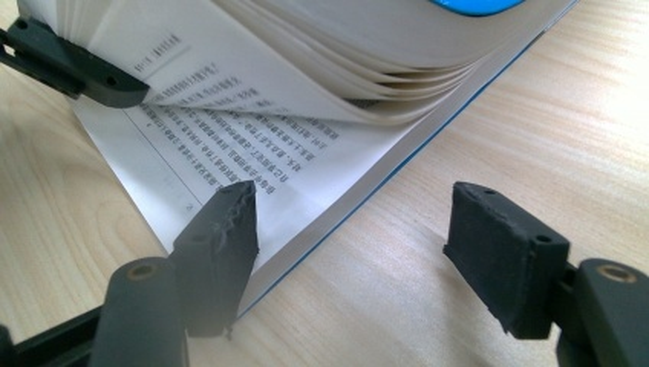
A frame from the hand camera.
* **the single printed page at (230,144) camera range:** 14.9 cm
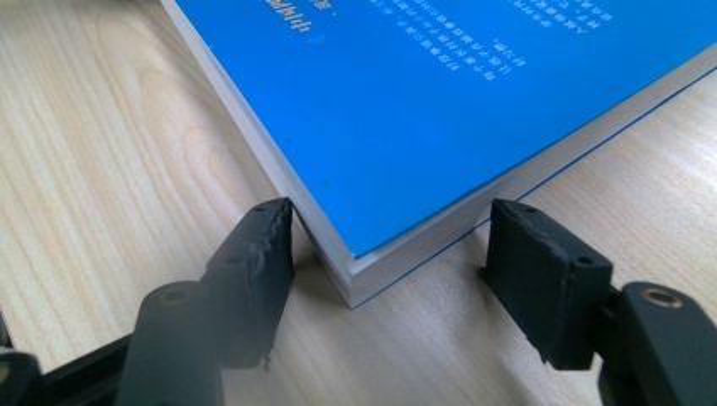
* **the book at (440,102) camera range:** 8.3 cm
